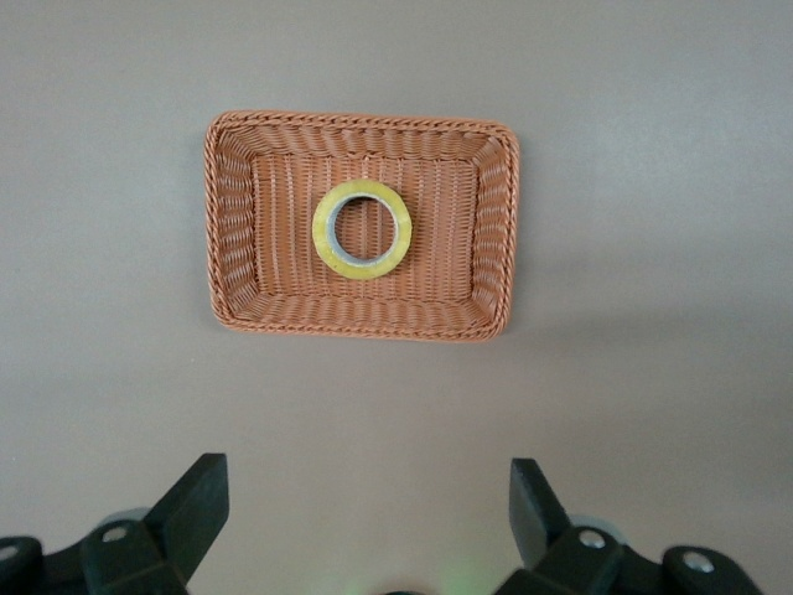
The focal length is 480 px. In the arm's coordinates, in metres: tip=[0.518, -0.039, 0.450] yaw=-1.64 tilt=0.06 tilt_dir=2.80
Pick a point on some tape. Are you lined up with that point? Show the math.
Tape: at (351, 267)
Where the gripper would land: (397, 302)
Gap right in the image ≈ -0.052 m
Gap up in the image ≈ 0.047 m
Image right, in the arm's axes = (cos(yaw), sin(yaw)) = (cos(-1.64), sin(-1.64)) = (-0.069, -0.998)
Image up, in the arm's axes = (-sin(yaw), cos(yaw)) = (0.998, -0.069)
Move = gap right · image right + gap up · image up = -0.052 · (-0.069, -0.998) + 0.047 · (0.998, -0.069) = (0.050, 0.049) m
New position = tip + move = (0.518, -0.039) + (0.050, 0.049) = (0.568, 0.010) m
Length of the move = √(0.050² + 0.049²) = 0.070 m
Lined up (within 0.02 m)? 0.070 ≥ 0.02, so no
